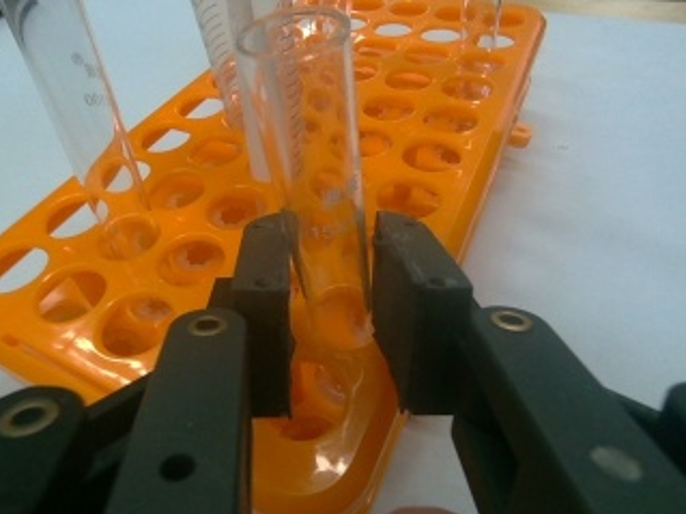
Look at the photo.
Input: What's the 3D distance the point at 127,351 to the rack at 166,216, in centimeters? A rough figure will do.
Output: Close to 4 cm.
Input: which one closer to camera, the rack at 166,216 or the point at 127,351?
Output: Closer: the point at 127,351
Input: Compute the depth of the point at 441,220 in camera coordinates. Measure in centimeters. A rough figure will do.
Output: Approximately 13 cm.
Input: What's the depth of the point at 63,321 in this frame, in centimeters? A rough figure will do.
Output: 11 cm from the camera.
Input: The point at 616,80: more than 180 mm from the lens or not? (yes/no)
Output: Yes.
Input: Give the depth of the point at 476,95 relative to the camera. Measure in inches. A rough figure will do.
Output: 7 in from the camera.
